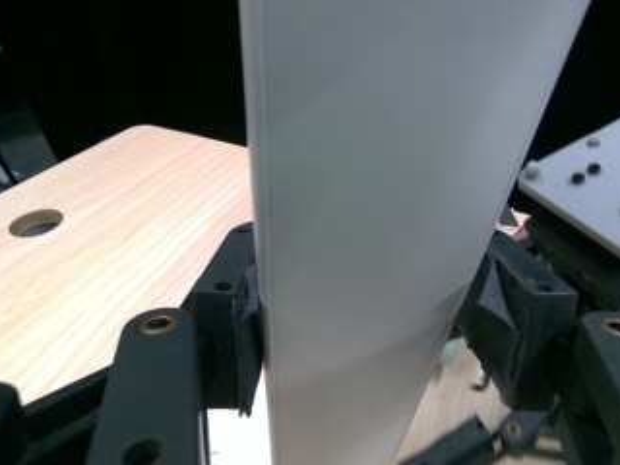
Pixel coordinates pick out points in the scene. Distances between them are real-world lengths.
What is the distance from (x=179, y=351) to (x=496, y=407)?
289mm

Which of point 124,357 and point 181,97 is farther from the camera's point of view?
point 181,97

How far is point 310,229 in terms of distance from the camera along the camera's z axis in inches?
2.84

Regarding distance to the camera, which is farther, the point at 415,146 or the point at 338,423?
the point at 338,423

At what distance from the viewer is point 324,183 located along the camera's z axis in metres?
0.067

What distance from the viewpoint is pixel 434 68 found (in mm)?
57

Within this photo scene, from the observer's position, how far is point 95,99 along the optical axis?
1293mm

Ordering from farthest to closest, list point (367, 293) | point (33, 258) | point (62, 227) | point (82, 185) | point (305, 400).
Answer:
point (82, 185), point (62, 227), point (33, 258), point (305, 400), point (367, 293)

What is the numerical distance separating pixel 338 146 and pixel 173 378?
0.132 ft

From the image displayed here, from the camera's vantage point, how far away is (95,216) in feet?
1.504

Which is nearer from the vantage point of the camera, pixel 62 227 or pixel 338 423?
pixel 338 423

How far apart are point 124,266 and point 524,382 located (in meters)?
0.383

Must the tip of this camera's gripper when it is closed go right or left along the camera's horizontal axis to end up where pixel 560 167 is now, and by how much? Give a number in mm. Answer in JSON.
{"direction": "right", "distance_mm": 86}

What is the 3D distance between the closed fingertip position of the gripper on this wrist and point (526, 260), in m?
0.041

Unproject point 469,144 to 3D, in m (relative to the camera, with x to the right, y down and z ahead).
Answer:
(0.025, -0.014, 0.064)

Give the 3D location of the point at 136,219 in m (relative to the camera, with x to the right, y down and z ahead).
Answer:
(-0.184, -0.013, 0.455)

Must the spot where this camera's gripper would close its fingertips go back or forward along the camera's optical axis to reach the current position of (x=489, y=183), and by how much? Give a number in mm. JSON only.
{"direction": "back", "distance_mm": 43}

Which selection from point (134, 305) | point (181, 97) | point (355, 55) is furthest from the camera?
point (181, 97)

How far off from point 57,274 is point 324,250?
390 mm

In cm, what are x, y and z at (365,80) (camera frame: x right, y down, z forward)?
(0.8, -2.1, 5.7)

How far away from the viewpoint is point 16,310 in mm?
352

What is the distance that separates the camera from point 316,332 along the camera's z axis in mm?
87

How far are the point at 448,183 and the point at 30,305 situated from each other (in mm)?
391

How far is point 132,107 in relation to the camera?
1.299 metres

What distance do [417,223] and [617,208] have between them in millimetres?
119

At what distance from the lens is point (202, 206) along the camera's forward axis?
18.76 inches

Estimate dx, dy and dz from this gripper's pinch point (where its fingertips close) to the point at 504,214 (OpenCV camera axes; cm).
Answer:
(20.8, -2.9, 35.7)
